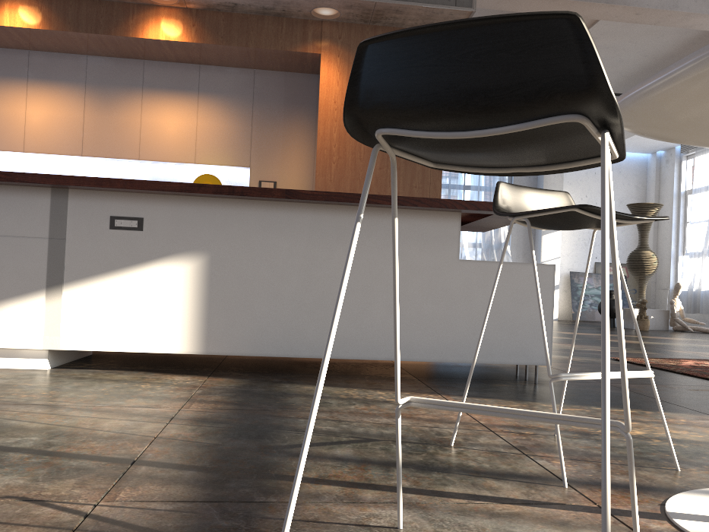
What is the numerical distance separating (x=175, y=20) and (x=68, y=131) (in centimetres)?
139

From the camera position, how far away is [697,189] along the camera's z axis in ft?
45.9

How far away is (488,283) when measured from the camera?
11.8 ft

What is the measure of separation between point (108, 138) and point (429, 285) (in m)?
3.76

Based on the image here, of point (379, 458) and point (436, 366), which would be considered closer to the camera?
point (379, 458)

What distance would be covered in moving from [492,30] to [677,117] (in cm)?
80

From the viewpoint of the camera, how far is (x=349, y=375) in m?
3.68

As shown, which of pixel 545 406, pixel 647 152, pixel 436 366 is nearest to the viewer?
pixel 545 406

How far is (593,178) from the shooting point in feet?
51.3

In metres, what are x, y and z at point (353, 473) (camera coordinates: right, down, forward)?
(0.00, 0.53, 1.71)

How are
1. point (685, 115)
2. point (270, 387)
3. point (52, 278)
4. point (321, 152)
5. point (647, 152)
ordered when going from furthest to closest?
point (647, 152)
point (321, 152)
point (52, 278)
point (270, 387)
point (685, 115)

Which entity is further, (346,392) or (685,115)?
(346,392)

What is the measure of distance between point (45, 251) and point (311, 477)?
231 cm

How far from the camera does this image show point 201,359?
4.19 meters

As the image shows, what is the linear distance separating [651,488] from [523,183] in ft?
47.0

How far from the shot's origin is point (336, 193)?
3409 millimetres

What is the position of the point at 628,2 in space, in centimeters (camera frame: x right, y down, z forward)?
(267, -257, 656)

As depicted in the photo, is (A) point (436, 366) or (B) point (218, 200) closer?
(B) point (218, 200)

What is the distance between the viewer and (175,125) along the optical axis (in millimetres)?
6081

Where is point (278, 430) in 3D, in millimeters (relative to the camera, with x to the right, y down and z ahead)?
(-247, 537, 2193)

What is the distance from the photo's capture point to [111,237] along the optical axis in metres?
3.41

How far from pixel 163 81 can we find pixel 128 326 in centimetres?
336

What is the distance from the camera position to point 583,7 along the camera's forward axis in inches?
262
